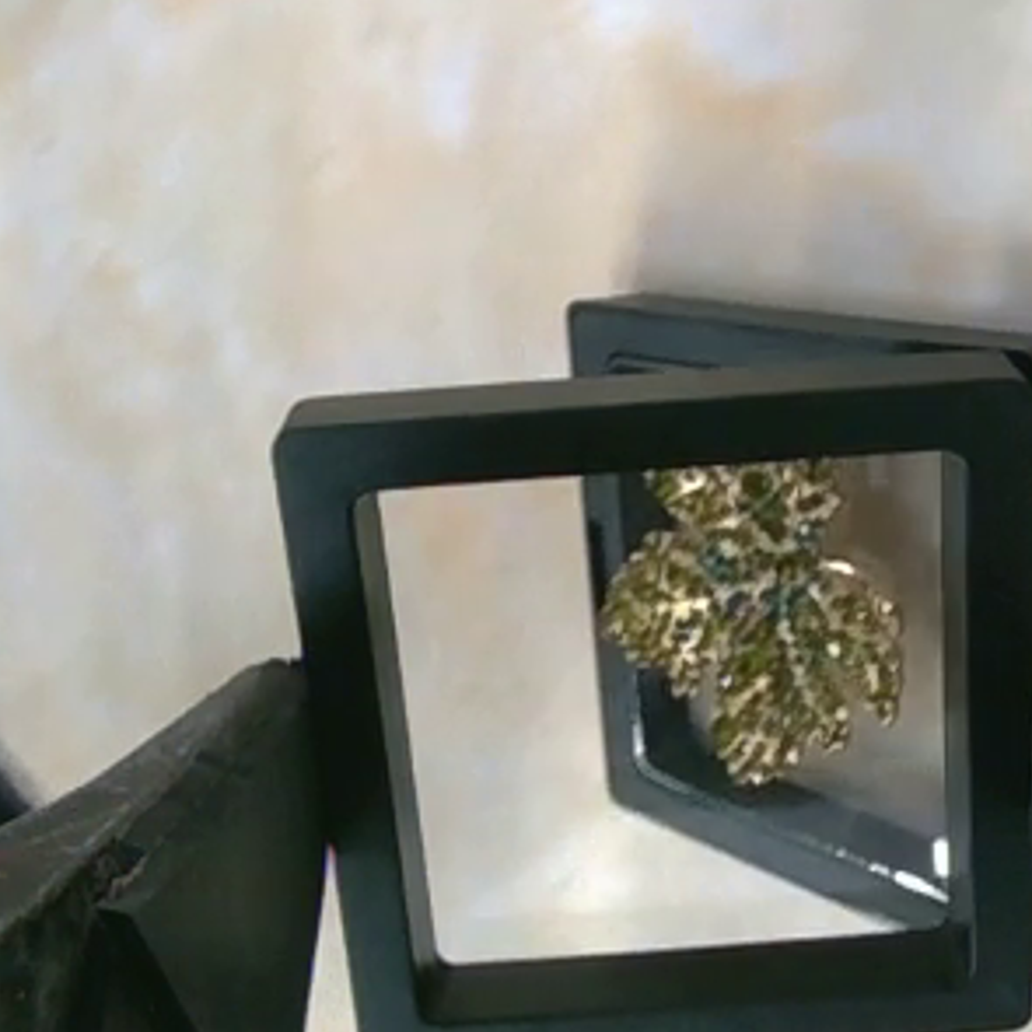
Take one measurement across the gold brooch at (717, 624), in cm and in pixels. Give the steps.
Real size ≈ 2.7 cm
Endpoints: (633, 661), (851, 567)
Size in the image = √((851 − 633)² + (661 − 567)²) = 237 px
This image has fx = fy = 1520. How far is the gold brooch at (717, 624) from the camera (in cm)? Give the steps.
Depth = focal length × real size / size in the image = 1520 × 2.7 / 237 = 17.3 cm
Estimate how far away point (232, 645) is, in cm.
31.0
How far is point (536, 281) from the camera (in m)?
0.209
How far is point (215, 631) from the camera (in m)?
0.314
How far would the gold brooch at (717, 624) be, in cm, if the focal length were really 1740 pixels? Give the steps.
Depth = focal length × real size / size in the image = 1740 × 2.7 / 237 = 19.8 cm
